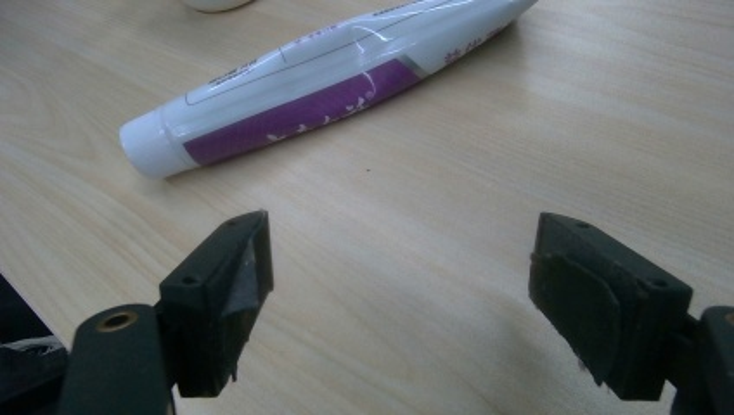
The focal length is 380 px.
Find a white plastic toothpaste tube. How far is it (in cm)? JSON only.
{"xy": [343, 68], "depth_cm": 16.3}
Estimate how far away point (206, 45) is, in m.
0.227
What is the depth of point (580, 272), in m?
0.077
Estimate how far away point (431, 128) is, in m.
0.168
